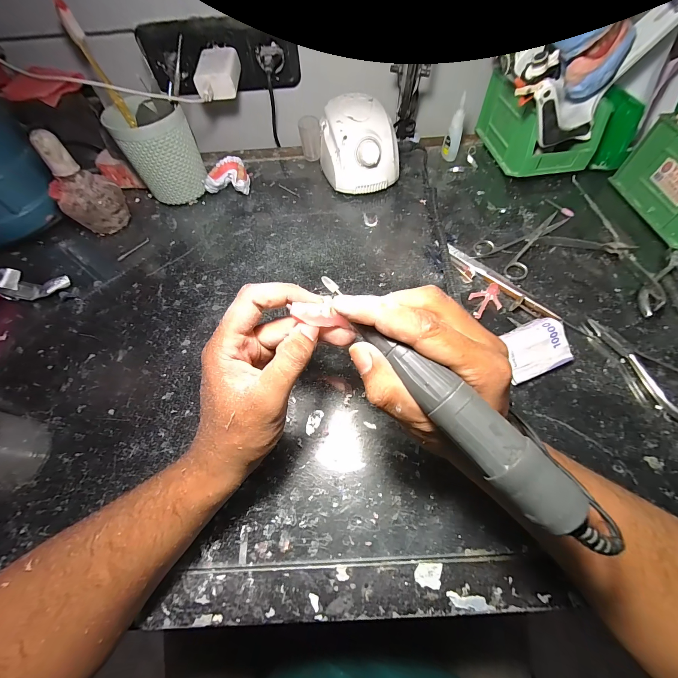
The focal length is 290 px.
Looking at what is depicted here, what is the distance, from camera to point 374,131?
0.398 metres

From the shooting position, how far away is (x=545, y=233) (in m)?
0.388

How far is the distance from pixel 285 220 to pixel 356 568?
411 mm

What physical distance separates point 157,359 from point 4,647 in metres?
0.217

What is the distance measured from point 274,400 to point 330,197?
1.212ft

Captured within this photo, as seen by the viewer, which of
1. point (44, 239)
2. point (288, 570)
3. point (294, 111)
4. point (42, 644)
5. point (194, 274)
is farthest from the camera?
point (294, 111)

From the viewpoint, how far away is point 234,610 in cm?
21.6

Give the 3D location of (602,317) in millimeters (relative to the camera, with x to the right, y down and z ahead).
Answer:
(292, -24, 323)

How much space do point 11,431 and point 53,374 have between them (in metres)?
0.061

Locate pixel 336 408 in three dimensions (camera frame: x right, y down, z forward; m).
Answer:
(-0.002, 0.068, 0.286)

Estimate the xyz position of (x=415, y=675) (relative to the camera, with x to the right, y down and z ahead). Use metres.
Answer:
(0.074, 0.323, 0.280)

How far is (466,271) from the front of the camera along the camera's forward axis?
356 mm

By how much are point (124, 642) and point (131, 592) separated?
3.143 feet

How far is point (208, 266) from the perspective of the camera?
38.3 cm

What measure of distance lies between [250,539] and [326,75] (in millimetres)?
635

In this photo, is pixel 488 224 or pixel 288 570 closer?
pixel 288 570

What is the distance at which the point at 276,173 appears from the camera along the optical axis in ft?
1.571

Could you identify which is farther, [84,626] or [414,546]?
[414,546]

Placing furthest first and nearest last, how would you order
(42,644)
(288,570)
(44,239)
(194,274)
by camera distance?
(44,239)
(194,274)
(288,570)
(42,644)

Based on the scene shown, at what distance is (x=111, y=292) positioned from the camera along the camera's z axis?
367mm

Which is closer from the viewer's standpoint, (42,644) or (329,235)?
(42,644)

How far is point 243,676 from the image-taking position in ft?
1.143

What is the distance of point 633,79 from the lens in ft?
1.343
